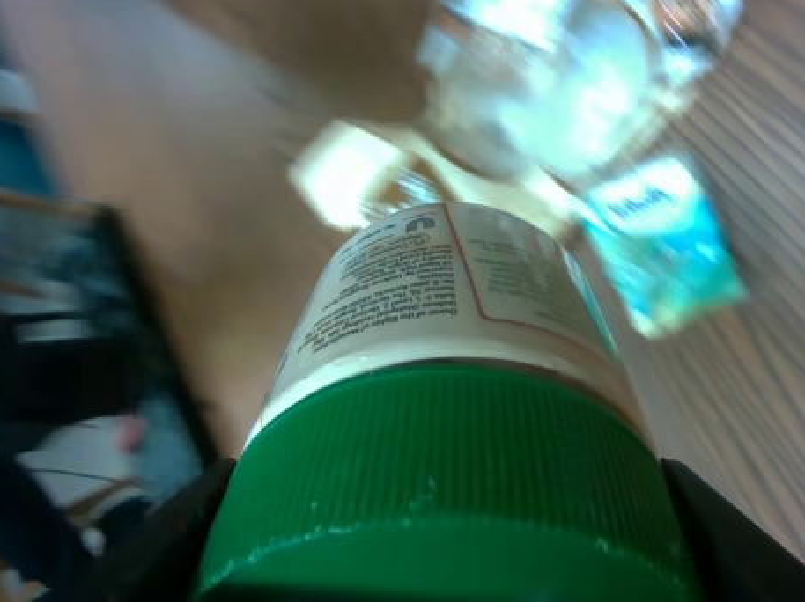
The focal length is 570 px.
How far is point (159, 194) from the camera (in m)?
0.484
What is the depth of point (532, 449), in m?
0.069
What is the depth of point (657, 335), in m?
0.292
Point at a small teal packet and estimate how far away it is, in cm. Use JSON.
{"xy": [654, 231], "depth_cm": 25.4}
